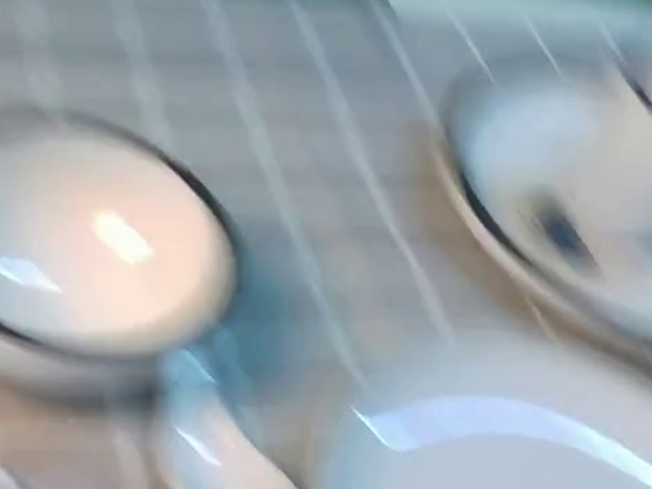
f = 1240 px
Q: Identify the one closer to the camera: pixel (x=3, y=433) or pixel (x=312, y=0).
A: pixel (x=3, y=433)
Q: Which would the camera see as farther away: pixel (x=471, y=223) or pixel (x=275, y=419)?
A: pixel (x=471, y=223)
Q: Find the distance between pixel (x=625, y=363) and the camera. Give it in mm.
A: about 538 mm
